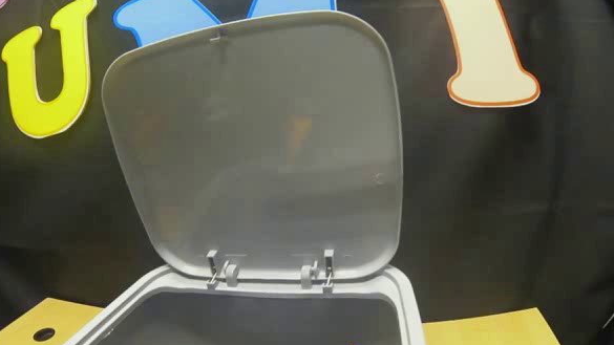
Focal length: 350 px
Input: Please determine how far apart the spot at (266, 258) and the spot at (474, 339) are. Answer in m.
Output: 0.44
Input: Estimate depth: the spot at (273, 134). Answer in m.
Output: 0.21
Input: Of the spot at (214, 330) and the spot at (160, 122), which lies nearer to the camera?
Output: spot at (160, 122)
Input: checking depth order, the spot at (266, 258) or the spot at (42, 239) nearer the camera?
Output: spot at (266, 258)
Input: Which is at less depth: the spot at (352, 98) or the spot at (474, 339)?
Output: spot at (352, 98)
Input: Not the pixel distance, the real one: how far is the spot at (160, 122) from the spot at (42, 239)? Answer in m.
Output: 0.58
